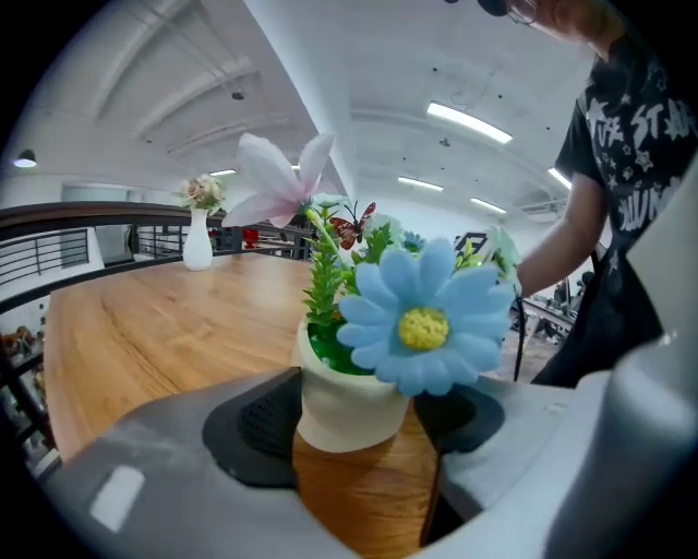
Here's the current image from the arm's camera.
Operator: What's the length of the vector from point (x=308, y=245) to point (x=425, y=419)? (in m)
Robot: roughly 2.300 m
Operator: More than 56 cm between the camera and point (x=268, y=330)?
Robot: no
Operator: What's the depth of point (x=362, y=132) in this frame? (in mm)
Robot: roughly 2877 mm
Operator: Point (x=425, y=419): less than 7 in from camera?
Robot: yes
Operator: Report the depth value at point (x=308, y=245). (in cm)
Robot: roughly 219.9 cm
